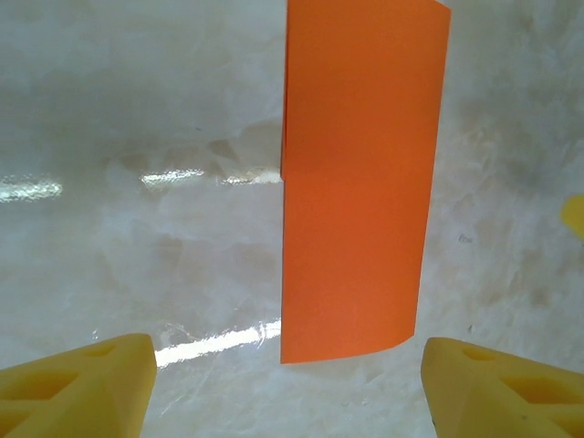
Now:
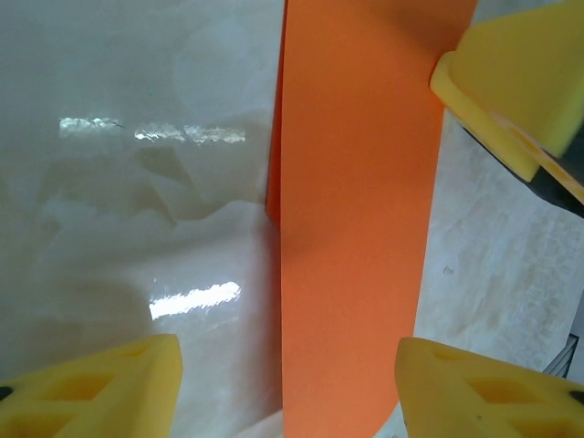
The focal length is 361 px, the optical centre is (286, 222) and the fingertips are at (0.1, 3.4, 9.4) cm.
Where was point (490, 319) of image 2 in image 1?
[533, 296]
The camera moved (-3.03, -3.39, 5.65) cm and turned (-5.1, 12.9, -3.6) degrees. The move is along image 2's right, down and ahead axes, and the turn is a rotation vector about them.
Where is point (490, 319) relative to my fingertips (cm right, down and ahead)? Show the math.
Same point in image 1: (533, 296)
Lens distortion: small
Without the rotation = (533, 296) rotated by (5.1, -12.9, 3.6) degrees = (422, 268)
Parallax in x = 422 - 490 = -68 px
Pixels from centre = 422 - 286 = 136 px
Depth = (focal length × move right - pixels from centre × move ahead) / parallax = (361 × (-3.03) - 136 × 5.65) / (-68) = (-1093.83 - 768.4) / (-68) = -1862.23 / (-68) = 27.4 cm
Right of the camera ≈ 15.7 cm
Down from the camera ≈ 7.5 cm
Offset = (right, down, depth) - fingertips = (15.7, 7.5, 27.4) - (0.1, 3.4, 9.4) = (15.6, 4.1, 18.0) cm
Between the fingers? no
